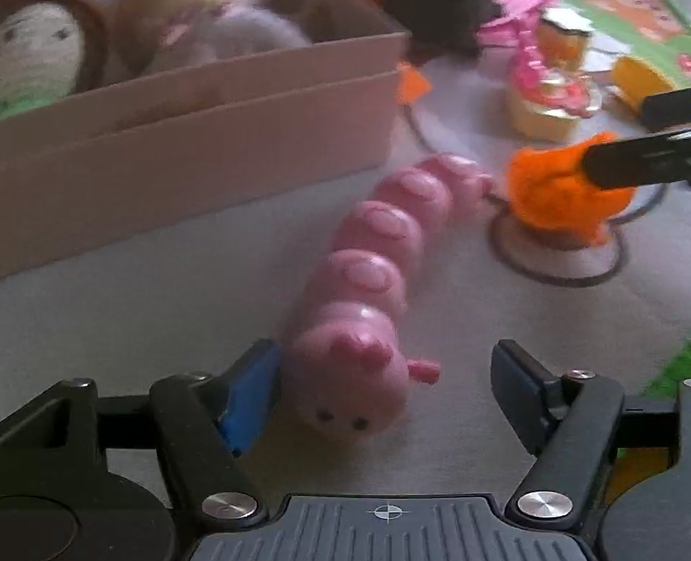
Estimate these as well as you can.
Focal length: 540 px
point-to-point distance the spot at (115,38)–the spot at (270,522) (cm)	25
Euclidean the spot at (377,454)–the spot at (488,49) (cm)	30
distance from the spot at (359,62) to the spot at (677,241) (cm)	18
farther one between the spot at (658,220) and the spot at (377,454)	spot at (658,220)
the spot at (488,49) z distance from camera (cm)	34
